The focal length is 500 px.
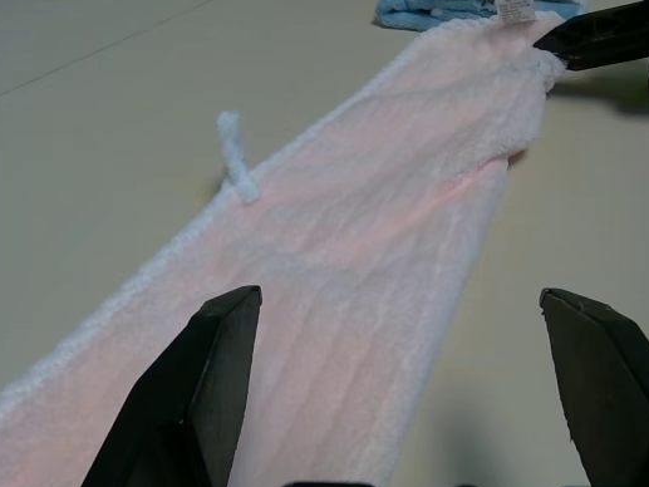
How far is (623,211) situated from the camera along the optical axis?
0.259 meters

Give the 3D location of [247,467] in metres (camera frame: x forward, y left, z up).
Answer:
(0.163, 0.025, -0.074)

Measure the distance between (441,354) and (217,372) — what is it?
133mm

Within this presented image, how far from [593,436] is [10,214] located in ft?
0.977

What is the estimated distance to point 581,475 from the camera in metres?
0.162

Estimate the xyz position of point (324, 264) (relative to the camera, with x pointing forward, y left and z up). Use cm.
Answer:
(21.7, 0.0, -0.9)

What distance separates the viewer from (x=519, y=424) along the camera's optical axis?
0.177 m

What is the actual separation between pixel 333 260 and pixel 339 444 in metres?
0.080

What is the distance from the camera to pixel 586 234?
248 millimetres

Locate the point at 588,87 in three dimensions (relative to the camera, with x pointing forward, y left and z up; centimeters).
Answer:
(36.2, -19.9, 11.8)

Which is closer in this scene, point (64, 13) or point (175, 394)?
point (175, 394)

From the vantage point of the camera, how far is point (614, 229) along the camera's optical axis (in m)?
0.250

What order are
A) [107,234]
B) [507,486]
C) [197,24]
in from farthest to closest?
[197,24] → [107,234] → [507,486]

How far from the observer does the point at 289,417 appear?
0.175 m

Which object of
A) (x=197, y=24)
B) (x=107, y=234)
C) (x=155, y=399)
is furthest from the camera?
(x=197, y=24)

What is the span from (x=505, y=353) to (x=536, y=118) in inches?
6.08

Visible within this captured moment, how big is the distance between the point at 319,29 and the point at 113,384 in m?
0.382

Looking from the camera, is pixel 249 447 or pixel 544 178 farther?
pixel 544 178

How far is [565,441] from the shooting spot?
0.172 metres

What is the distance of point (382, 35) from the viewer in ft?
1.447

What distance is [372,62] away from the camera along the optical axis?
403mm

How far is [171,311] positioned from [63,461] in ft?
0.209

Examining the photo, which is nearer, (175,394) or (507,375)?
(175,394)
